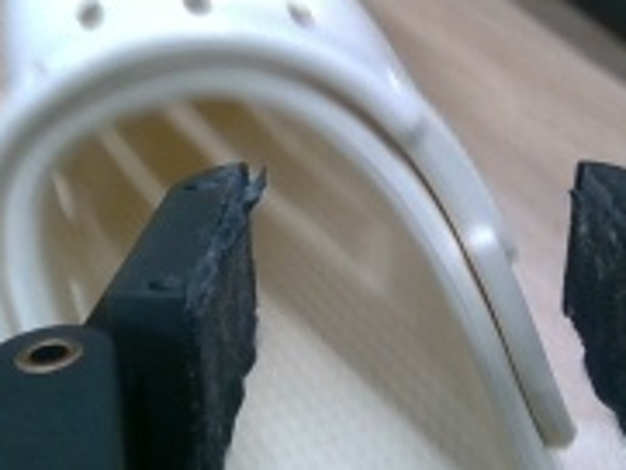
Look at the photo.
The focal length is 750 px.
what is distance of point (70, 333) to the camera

I'd estimate 7.4 centimeters.

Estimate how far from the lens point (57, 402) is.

Point (57, 402) sits about 6.5 centimeters away.

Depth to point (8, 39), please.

It's about 18.4 centimeters away.

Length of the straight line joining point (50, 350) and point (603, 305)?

My estimate is 6.5 centimeters.

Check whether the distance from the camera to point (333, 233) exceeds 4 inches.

yep

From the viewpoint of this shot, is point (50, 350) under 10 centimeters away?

yep

